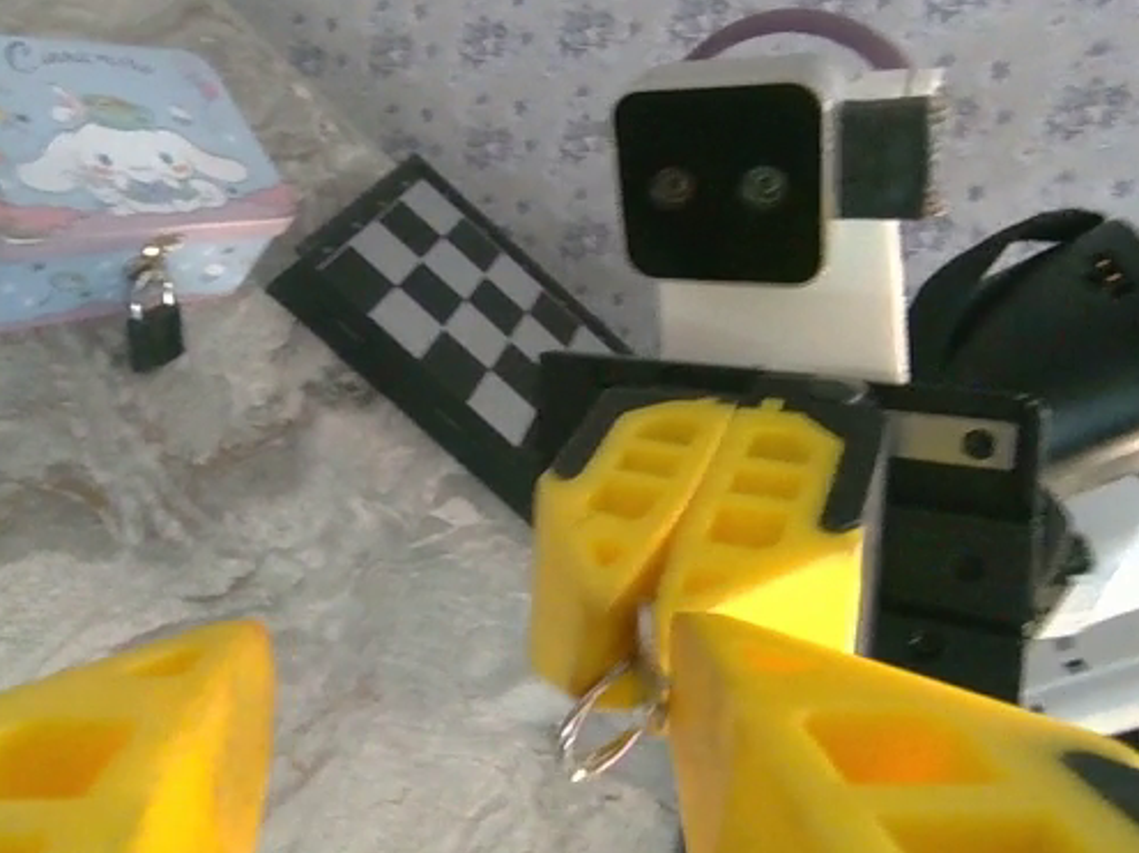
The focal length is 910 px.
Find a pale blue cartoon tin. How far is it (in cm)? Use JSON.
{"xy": [37, 159], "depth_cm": 41.4}
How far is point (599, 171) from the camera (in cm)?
74.7
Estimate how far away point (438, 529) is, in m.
0.525
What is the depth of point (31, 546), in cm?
38.3
